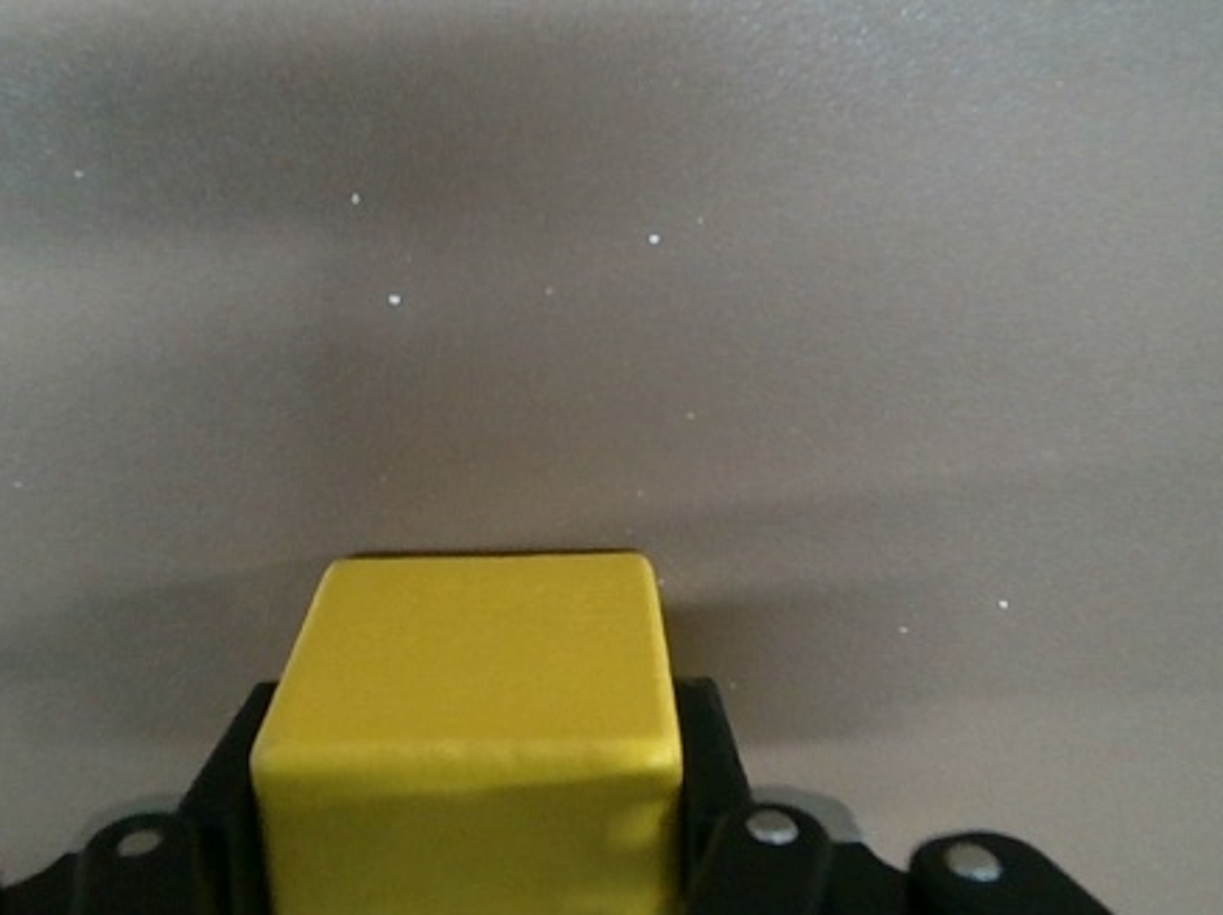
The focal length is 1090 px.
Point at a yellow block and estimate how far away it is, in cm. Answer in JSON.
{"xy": [465, 762], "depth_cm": 12.3}
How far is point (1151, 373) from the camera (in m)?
0.159
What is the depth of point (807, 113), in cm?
14.9
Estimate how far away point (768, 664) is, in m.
0.174
